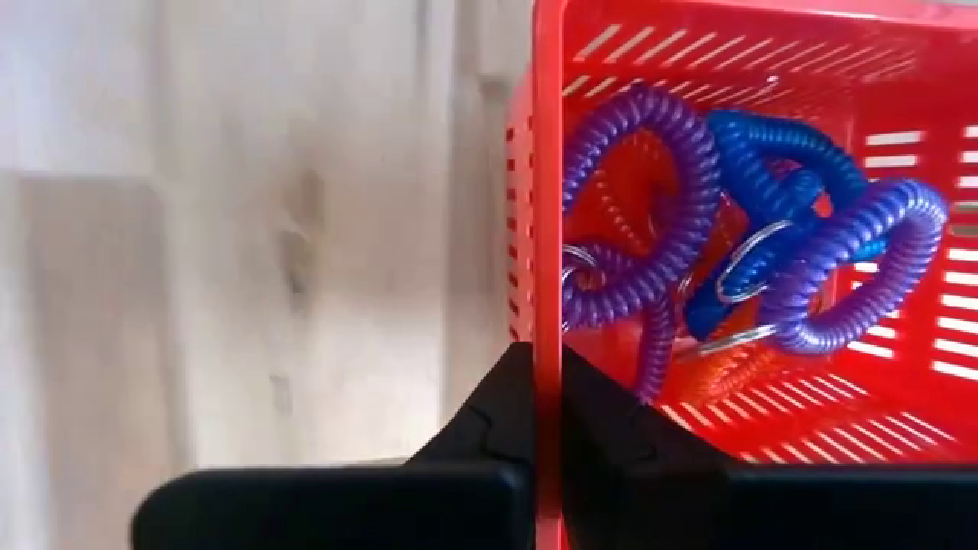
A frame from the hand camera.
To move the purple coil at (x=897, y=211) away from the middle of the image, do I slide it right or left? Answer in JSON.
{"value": "right"}
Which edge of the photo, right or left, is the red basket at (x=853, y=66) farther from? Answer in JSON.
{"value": "left"}
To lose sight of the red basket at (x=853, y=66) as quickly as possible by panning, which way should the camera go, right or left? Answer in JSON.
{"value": "left"}
